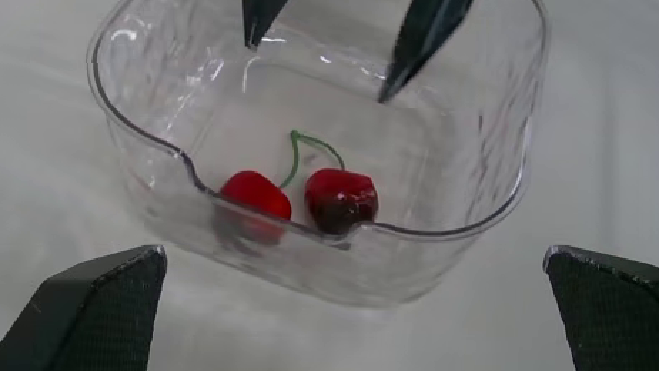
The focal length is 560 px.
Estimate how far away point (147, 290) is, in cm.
9.1
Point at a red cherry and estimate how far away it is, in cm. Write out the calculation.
Location: (340, 197)
Opposite edges: (305, 201), (377, 201)
Apparent span = 377 − 305 = 72 px
Physical span ≈ 3.0 cm
Depth = focal length × physical span ÷ apparent span = 560 × 3.0 ÷ 72 = 23.3 cm
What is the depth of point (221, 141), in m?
0.261
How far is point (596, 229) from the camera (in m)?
0.270
